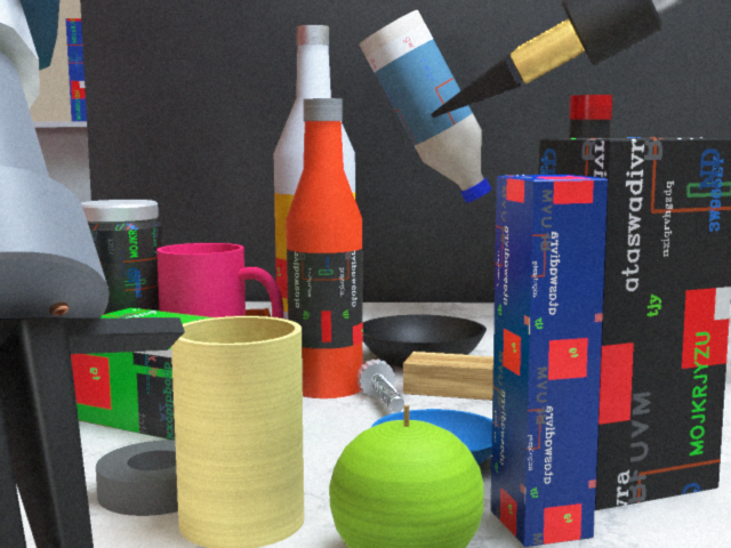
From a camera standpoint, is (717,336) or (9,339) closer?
(9,339)

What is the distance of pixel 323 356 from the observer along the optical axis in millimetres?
682

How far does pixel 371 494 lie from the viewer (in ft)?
1.278

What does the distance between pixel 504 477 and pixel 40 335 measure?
29.9cm

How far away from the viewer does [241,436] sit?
1.413ft

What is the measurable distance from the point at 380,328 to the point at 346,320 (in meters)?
0.149

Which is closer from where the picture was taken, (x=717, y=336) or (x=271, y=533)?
(x=271, y=533)

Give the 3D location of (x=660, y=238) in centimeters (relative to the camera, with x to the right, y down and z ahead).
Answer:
(15.8, -1.9, 47.0)

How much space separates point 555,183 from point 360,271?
0.296 m

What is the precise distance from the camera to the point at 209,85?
1.057 meters

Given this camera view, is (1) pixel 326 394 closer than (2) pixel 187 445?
No

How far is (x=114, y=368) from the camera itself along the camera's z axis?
61.2cm

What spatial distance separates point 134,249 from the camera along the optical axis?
2.365 feet

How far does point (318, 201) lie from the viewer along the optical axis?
66.9 cm

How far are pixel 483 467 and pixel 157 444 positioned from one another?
20.1 centimetres

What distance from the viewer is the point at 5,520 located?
0.197m

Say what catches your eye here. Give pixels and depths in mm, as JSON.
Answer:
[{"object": "block", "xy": [449, 376], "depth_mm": 685}, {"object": "mug", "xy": [239, 430], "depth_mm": 430}, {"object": "box", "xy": [659, 309], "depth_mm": 477}]

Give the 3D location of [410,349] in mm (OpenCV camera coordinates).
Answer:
(38, 64, 739)
